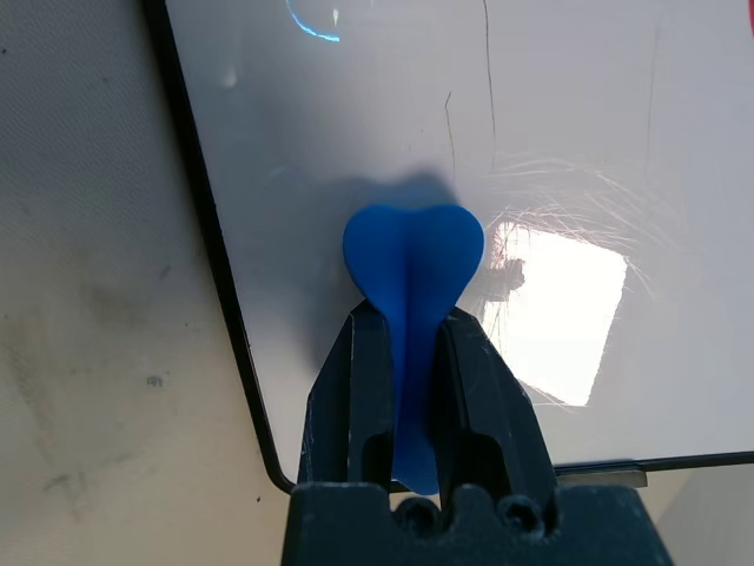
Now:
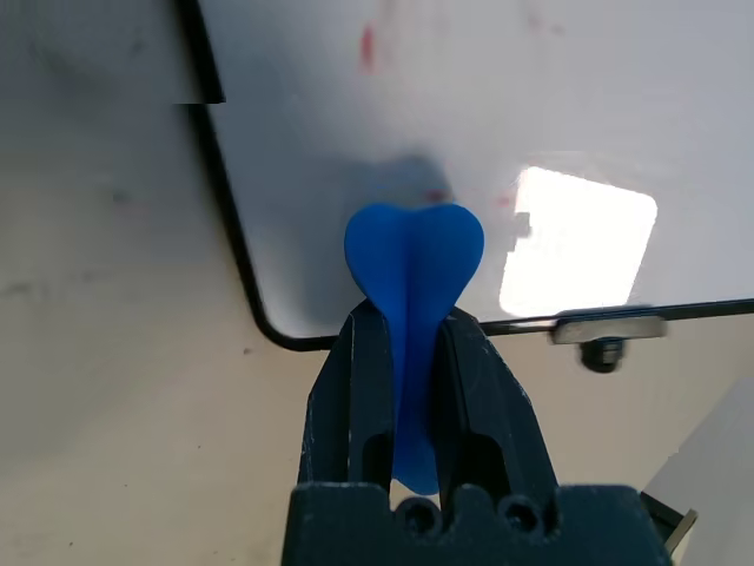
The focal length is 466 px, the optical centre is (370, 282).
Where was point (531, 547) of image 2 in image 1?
on the gripper
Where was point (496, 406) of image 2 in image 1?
on the gripper
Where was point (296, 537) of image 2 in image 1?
on the gripper
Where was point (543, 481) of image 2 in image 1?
on the gripper
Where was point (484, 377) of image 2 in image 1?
on the gripper
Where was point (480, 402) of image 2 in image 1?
on the gripper
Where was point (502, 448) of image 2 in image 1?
on the gripper
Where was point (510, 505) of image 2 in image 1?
on the gripper
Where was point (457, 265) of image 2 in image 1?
on the gripper
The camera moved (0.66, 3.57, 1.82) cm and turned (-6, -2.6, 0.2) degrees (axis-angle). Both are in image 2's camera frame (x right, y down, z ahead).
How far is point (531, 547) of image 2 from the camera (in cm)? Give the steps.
In image 1: it moves with the camera, so can't triangulate
Estimated depth: about 5.6 cm
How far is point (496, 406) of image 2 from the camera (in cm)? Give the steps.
In image 1: it moves with the camera, so can't triangulate
Estimated depth: about 8.3 cm
